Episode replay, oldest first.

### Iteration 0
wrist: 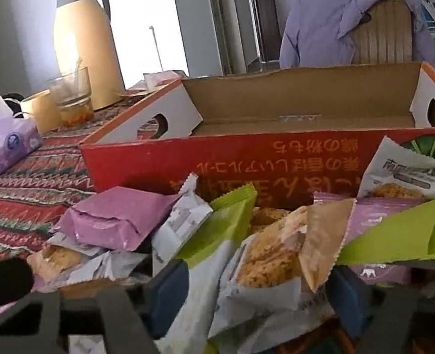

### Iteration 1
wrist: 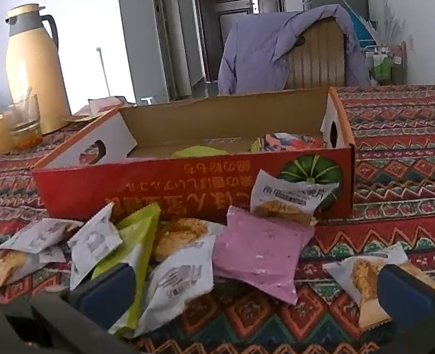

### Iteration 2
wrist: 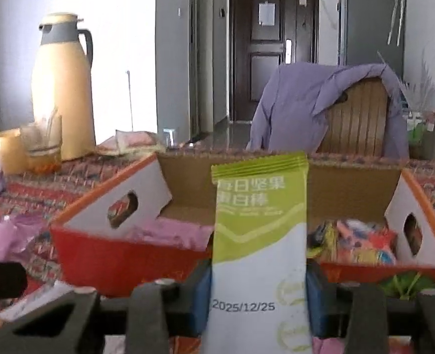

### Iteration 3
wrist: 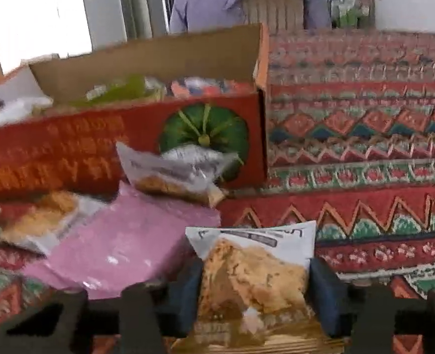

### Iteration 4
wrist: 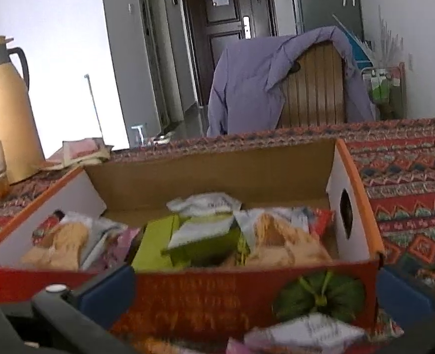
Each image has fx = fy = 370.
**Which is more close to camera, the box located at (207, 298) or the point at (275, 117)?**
box located at (207, 298)

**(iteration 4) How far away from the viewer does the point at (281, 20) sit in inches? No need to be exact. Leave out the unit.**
172

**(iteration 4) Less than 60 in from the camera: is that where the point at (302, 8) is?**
No

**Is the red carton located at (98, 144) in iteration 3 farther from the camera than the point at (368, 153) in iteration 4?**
No

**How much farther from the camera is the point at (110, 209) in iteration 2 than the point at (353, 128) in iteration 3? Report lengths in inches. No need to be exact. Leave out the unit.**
3

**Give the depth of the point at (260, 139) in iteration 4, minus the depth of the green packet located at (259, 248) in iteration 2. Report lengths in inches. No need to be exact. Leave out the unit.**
21

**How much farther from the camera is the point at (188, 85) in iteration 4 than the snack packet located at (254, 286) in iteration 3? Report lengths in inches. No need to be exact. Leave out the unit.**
180

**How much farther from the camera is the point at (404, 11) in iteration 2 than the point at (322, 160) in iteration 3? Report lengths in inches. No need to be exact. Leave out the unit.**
90

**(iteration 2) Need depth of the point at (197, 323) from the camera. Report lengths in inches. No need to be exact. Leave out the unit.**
4

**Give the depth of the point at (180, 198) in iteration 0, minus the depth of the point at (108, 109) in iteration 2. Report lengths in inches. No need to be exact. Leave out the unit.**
-107

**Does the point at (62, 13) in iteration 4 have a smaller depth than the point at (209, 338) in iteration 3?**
No

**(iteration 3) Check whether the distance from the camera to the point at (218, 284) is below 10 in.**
Yes

